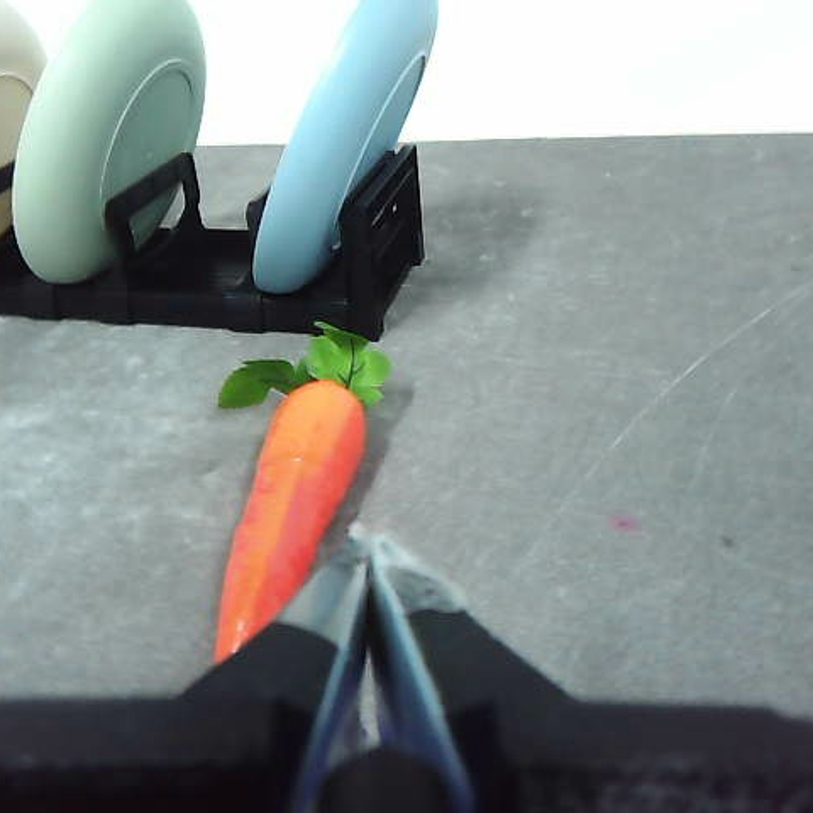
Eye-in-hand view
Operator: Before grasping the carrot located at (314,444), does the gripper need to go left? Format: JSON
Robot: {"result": true}
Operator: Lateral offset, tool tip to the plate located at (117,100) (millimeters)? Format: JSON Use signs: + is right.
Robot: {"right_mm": -134}
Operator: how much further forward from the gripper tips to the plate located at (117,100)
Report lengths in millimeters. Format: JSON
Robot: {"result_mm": 325}
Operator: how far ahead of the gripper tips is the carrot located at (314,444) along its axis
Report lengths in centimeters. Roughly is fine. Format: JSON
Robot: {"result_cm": 17}
